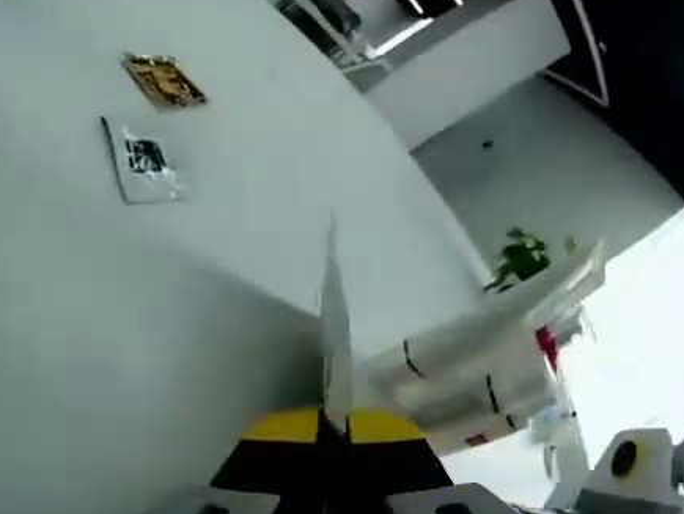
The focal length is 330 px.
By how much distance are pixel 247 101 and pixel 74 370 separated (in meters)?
0.295

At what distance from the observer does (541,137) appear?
2.717 m

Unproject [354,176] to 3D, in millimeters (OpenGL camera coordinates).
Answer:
(18, 111, -455)

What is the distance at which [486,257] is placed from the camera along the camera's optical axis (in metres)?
2.649

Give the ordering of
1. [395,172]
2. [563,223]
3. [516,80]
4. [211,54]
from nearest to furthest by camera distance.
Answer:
1. [211,54]
2. [395,172]
3. [563,223]
4. [516,80]

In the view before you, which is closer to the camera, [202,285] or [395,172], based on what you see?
[202,285]

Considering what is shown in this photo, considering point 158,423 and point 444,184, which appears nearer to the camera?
point 158,423

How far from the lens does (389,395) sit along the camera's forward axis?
238mm

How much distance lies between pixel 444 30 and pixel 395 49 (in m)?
0.519

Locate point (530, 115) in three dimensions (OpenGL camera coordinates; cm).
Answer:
(202.3, 148.9, -289.9)

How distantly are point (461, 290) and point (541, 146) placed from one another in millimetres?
2835

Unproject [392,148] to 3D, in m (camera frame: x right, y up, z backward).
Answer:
(0.142, 0.301, -0.888)

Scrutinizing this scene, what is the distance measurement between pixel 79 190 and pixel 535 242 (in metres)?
1.047

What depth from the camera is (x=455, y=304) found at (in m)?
0.579

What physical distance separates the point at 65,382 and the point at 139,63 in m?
0.223

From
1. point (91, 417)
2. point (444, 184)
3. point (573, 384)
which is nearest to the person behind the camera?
point (91, 417)

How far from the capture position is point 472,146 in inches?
127.60

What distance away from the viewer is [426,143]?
3691 mm

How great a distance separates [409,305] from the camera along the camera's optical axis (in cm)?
37.8

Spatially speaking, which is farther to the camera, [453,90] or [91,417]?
[453,90]

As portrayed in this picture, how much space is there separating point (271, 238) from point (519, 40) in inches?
124.33

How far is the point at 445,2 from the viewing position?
12.501ft

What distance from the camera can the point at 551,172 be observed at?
2525 millimetres
